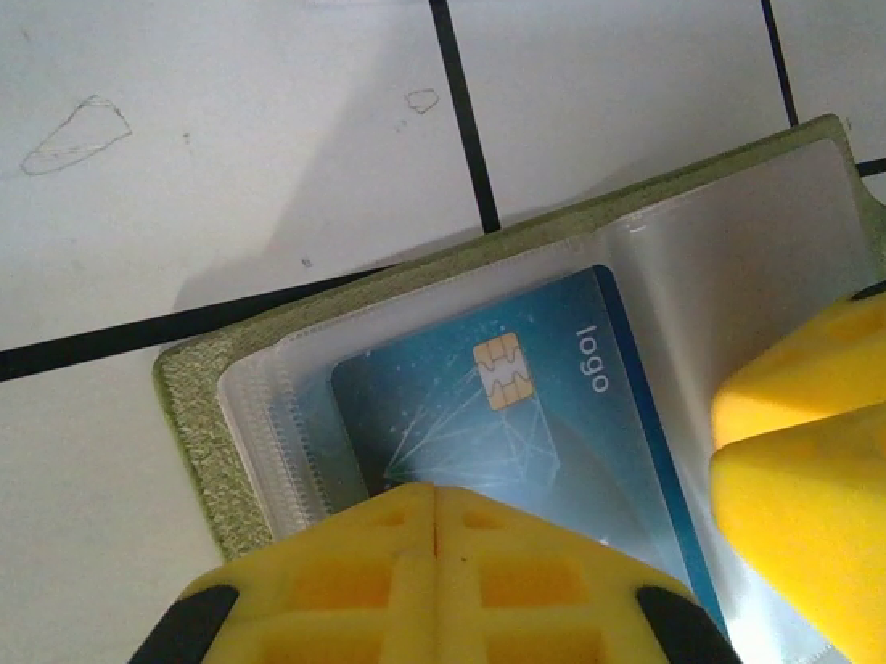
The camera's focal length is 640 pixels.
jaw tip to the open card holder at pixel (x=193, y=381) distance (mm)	40
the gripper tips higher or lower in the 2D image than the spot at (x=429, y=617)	higher
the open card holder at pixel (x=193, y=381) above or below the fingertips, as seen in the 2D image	above
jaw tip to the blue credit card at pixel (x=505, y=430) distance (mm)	19
